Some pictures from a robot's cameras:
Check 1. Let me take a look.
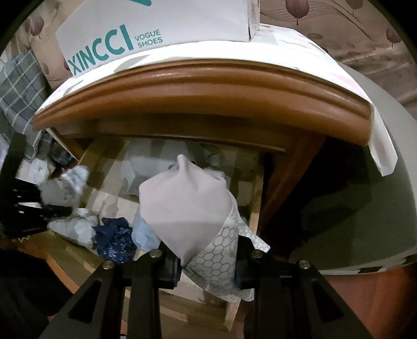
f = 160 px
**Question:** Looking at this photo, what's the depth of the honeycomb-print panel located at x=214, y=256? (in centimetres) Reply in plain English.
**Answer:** Roughly 7.5 centimeters.

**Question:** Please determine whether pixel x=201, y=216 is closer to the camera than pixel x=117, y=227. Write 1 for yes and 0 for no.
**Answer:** 1

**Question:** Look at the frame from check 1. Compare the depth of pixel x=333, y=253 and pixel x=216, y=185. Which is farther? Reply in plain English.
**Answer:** I think pixel x=333, y=253.

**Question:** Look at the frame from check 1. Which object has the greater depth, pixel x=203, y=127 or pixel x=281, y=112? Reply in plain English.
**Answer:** My answer is pixel x=203, y=127.

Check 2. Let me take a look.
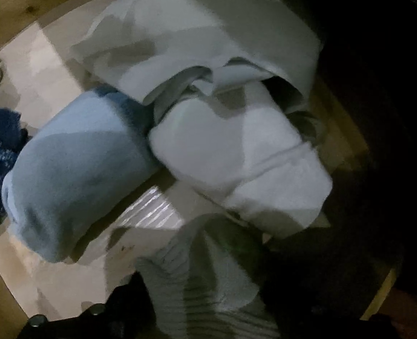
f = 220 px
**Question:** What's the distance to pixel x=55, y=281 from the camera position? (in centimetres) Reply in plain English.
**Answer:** It's about 10.8 centimeters away.

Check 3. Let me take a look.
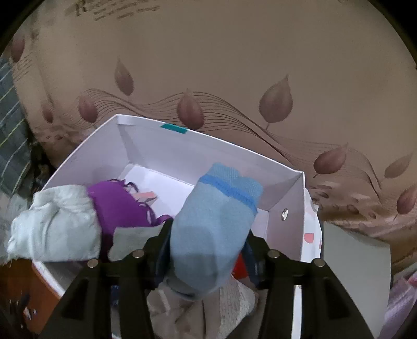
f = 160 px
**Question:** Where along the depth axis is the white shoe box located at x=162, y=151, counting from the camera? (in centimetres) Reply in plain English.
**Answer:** Its depth is about 24.7 centimeters.

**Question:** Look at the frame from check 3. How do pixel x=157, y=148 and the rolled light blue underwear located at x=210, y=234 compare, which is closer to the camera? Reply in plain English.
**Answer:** I'd say the rolled light blue underwear located at x=210, y=234.

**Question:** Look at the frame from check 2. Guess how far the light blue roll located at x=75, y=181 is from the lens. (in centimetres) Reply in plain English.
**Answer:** 9.2 centimeters from the camera.

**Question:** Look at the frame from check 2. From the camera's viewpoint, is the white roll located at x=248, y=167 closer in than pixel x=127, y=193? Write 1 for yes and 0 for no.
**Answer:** 1

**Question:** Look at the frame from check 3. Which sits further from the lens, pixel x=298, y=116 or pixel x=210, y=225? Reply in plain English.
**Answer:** Pixel x=298, y=116.

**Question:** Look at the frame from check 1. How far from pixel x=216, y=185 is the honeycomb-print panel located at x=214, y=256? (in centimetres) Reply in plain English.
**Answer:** ~3.7 centimeters

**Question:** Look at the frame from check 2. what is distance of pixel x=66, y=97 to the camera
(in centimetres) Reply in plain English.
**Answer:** 13.9 centimeters.

